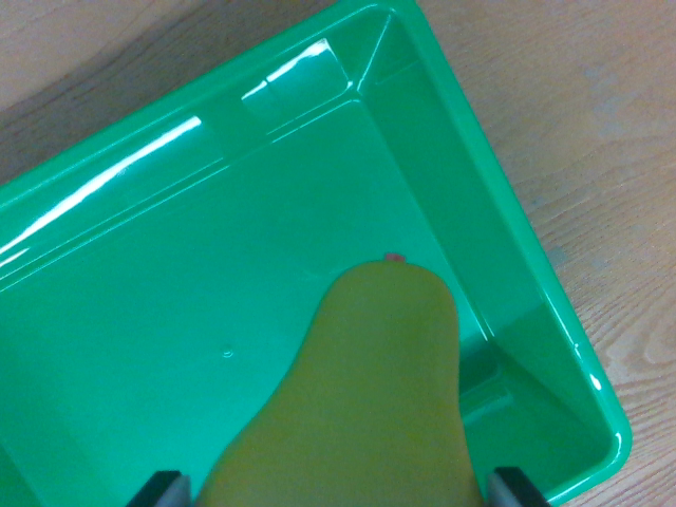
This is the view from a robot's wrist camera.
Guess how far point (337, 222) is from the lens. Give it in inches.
18.0
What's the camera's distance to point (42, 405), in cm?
46.2
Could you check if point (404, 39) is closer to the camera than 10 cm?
No
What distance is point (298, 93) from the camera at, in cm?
40.7
